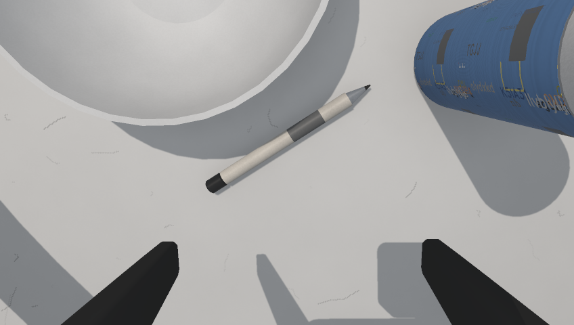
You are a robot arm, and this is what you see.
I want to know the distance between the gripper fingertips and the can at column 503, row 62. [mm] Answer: 96 millimeters in a straight line.
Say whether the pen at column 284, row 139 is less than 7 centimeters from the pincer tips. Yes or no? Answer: No
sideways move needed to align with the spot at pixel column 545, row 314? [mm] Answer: 163 millimeters to the right, approximately.
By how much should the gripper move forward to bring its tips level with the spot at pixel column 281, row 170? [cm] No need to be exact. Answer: Something like 10 centimeters.
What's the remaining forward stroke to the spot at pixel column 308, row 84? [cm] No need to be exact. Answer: Approximately 10 centimeters.
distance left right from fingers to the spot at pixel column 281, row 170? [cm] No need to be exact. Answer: 1 centimeter to the left, approximately.
